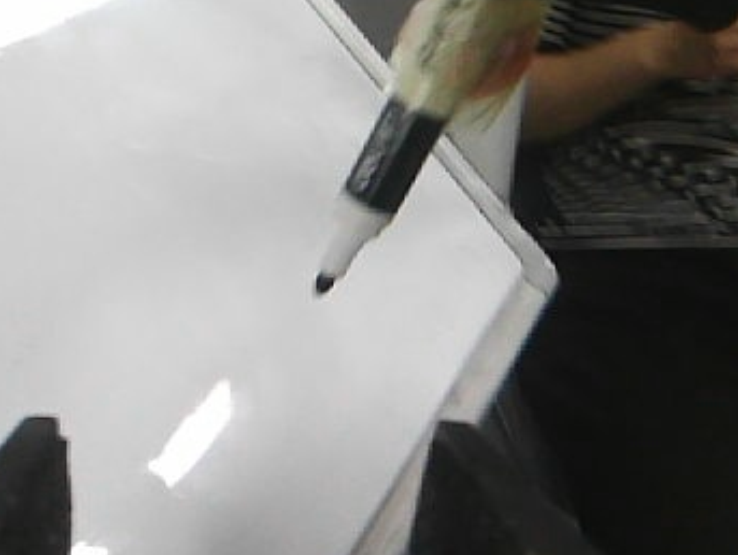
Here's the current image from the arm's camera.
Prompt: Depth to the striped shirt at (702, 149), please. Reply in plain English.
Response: Roughly 1041 mm from the viewpoint.

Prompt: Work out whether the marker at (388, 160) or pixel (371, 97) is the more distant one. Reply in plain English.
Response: pixel (371, 97)

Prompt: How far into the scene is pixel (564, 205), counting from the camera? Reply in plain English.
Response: Estimated at 1102 mm.

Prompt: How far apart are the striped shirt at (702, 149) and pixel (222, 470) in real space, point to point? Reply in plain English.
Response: 781 mm or so.

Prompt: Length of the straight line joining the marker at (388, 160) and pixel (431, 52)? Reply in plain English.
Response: It's about 26 mm.

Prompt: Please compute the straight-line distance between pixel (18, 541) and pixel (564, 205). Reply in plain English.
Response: Best guess: 1044 mm.

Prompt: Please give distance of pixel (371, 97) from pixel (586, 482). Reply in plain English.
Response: Approximately 588 mm.

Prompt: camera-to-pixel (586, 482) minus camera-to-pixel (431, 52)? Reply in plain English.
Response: That's about 802 mm.

